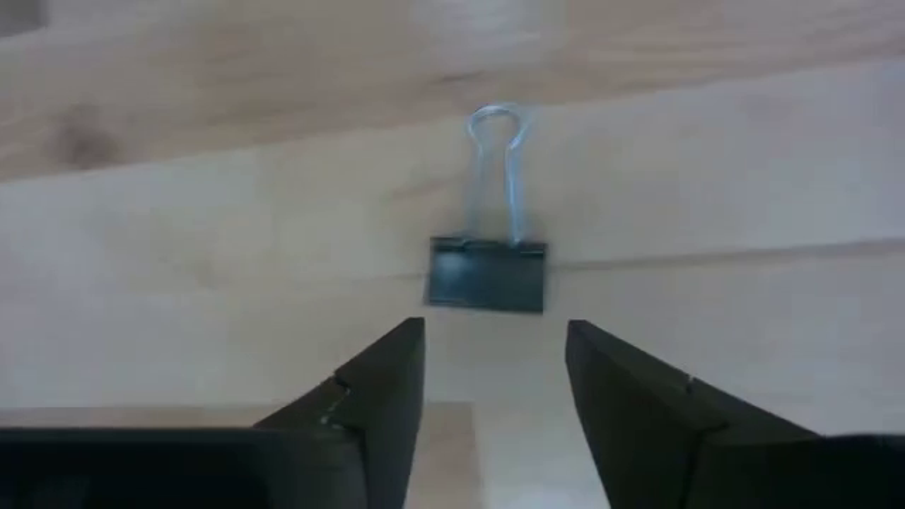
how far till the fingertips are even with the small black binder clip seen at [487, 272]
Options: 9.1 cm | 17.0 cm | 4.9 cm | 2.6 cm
2.6 cm
